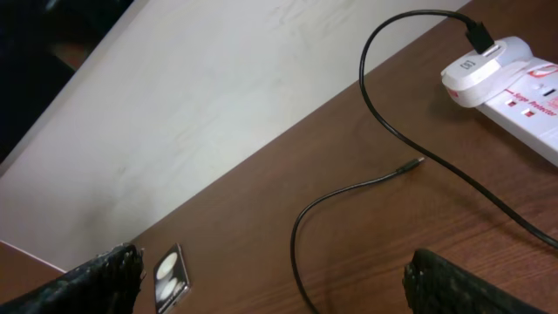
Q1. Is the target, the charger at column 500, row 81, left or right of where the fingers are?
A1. right

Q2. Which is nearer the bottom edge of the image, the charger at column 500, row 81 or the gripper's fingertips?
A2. the gripper's fingertips

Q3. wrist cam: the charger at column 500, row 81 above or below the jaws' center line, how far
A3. 1.0 inches up

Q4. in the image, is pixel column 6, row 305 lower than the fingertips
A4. yes

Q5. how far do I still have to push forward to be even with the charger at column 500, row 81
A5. 8.0 inches

